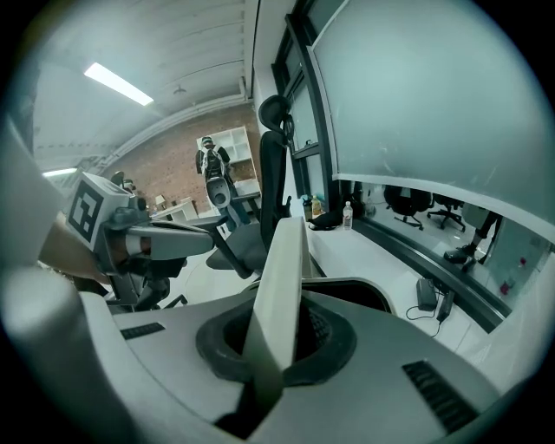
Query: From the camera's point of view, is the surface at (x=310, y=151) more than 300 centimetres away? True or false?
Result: False.
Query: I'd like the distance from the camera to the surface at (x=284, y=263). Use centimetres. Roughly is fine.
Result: 10 centimetres.
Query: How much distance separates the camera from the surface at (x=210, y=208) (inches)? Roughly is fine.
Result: 114 inches.
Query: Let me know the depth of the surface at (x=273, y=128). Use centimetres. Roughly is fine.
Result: 47 centimetres.
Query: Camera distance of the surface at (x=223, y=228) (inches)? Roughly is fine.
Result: 95 inches.
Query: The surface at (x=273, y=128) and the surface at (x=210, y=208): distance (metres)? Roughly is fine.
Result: 2.92 metres.
